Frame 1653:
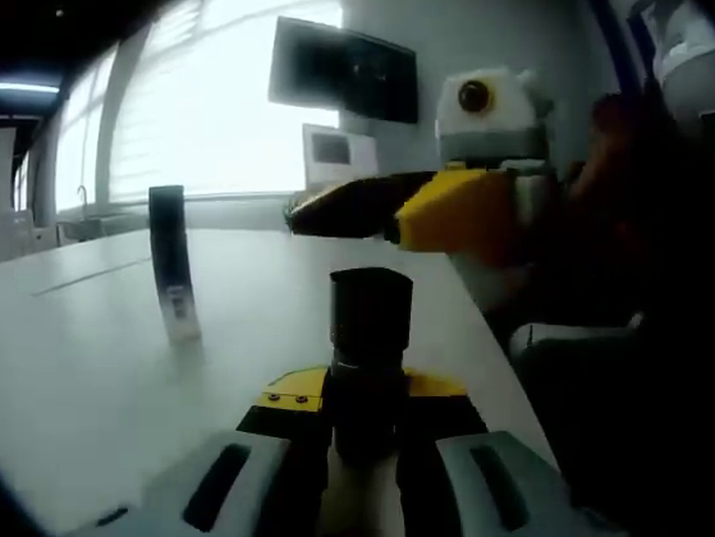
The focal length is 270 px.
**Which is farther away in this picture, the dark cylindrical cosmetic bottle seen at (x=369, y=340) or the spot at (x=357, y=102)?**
the spot at (x=357, y=102)

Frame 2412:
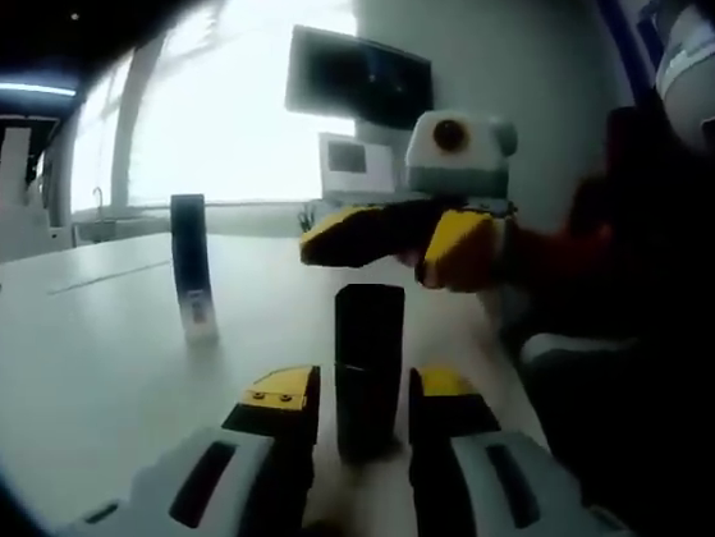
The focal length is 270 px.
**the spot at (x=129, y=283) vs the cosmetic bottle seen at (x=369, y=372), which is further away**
the spot at (x=129, y=283)

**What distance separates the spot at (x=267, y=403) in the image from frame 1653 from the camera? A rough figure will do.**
approximately 3 inches

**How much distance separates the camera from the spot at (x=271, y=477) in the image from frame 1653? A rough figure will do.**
approximately 2 inches

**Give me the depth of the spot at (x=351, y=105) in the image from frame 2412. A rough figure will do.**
approximately 34 inches

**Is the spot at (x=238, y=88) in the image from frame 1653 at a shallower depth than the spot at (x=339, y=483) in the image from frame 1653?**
no

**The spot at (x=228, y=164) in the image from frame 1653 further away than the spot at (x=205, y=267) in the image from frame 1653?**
yes

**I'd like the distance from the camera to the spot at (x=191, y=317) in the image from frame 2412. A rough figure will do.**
approximately 8 inches

